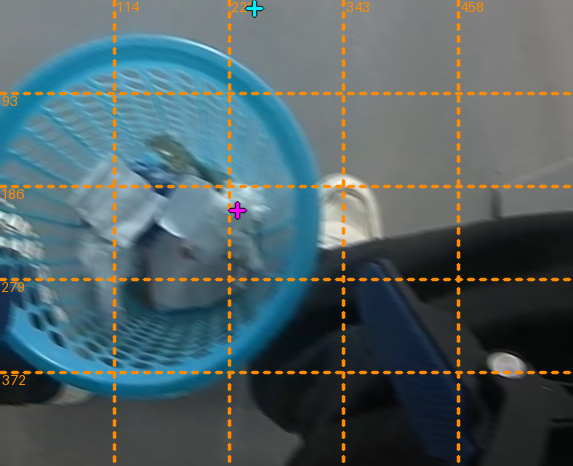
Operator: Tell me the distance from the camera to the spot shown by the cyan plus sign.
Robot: Around 57.6 centimetres.
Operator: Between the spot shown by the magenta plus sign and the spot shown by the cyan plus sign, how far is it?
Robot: Around 29.1 centimetres.
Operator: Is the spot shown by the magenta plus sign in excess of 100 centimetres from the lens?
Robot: No.
